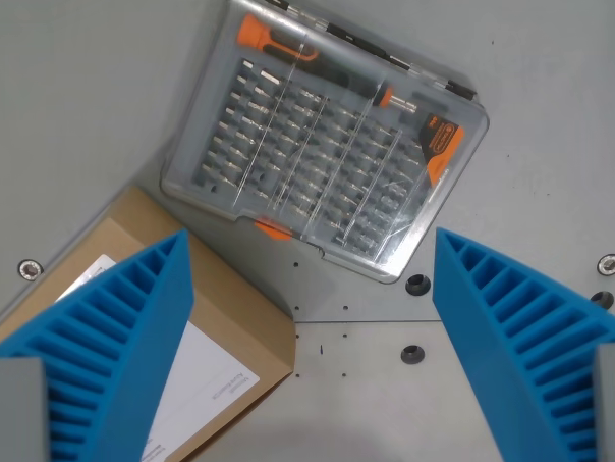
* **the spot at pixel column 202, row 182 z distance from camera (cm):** 39
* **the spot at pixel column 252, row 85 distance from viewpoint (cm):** 37
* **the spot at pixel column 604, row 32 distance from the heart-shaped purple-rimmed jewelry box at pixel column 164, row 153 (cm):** not in frame
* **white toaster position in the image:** not in frame
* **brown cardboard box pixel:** column 240, row 331
